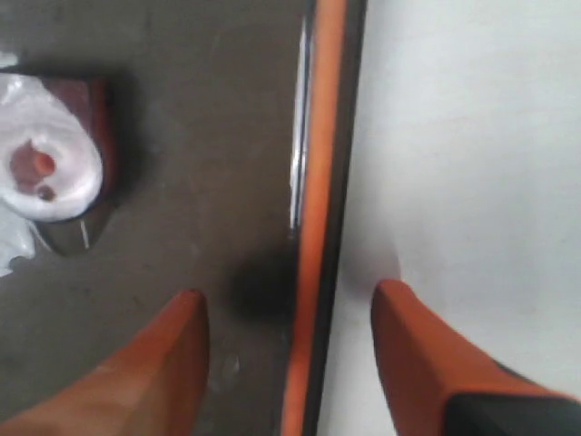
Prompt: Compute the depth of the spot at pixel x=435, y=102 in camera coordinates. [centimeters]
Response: 11.6 centimeters

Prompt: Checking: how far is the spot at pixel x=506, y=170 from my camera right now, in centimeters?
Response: 12.1 centimeters

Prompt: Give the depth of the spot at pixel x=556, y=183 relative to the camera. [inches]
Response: 4.8 inches

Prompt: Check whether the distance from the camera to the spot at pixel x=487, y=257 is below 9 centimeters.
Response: no

